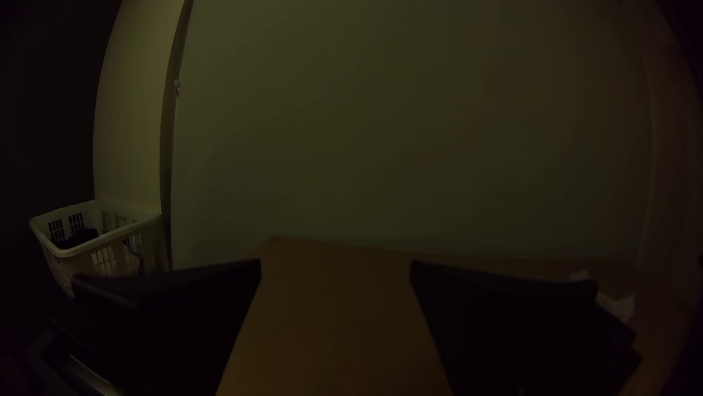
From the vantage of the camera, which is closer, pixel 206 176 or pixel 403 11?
pixel 403 11

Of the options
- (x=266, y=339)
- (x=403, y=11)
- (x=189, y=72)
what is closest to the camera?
(x=266, y=339)

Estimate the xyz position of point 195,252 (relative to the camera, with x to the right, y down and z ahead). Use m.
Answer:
(-0.429, 0.158, 0.680)

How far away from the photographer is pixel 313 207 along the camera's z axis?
59.5cm

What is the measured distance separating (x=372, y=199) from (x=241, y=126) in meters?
0.37

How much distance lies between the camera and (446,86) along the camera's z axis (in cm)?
49.5

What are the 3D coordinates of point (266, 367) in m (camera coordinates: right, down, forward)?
(-0.068, 0.162, 0.202)

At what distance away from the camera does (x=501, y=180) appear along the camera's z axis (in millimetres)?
517

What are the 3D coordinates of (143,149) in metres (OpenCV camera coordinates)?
(-0.665, -0.179, 0.676)

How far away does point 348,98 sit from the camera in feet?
1.75

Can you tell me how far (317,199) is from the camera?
1.936ft

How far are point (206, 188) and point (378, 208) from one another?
0.46 meters

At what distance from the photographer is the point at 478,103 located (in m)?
0.49

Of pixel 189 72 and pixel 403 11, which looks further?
pixel 189 72

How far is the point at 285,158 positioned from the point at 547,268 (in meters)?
0.68

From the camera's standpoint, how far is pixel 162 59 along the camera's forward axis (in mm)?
601

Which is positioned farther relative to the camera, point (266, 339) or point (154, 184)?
point (154, 184)

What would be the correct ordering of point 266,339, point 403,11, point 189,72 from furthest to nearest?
point 189,72 → point 403,11 → point 266,339

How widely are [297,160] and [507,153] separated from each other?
1.665 feet

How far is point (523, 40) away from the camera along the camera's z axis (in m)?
0.43

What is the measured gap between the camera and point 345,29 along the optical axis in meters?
0.50

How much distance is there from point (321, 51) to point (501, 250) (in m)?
0.67

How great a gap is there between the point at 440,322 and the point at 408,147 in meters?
0.51
